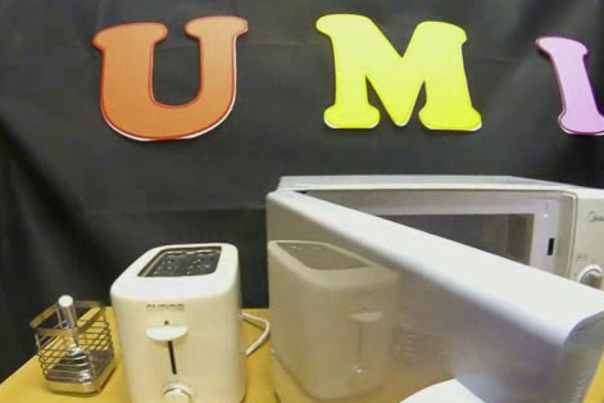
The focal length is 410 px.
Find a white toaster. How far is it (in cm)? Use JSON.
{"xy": [175, 294], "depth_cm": 34.5}
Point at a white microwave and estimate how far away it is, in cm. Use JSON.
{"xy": [534, 220], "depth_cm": 37.6}
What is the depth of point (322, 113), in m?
0.736
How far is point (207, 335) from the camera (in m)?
0.355
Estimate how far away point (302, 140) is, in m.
0.739
